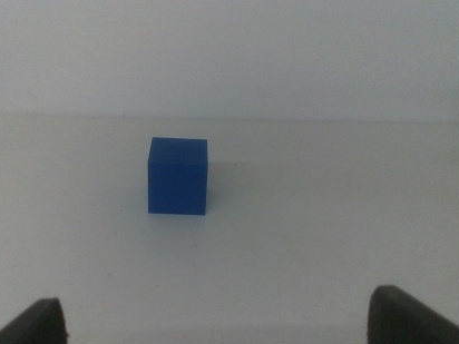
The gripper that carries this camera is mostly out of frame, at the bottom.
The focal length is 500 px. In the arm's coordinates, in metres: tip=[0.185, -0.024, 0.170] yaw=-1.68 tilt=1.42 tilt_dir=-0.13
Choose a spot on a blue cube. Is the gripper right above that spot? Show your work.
Blue cube: pixel (177, 163)
Going straight down, the gripper lands: below the image
Gap right in the image ≈ -0.018 m
Gap up in the image ≈ 0.283 m
Image right, in the arm's axes = (cos(yaw), sin(yaw)) = (cos(-1.68), sin(-1.68)) = (-0.109, -0.994)
Image up, in the arm's axes = (-sin(yaw), cos(yaw)) = (0.994, -0.109)
Move = gap right * image right + gap up * image up = -0.018 * (-0.109, -0.994) + 0.283 * (0.994, -0.109) = (0.283, -0.013) m
Target = tip + move = (0.185, -0.024) + (0.283, -0.013) = (0.468, -0.037) m
Distance to move = sqrt(0.283^2 + (-0.013)^2) = 0.283 m
Lined up (within 0.02 m)? 0.283 >= 0.02, so no
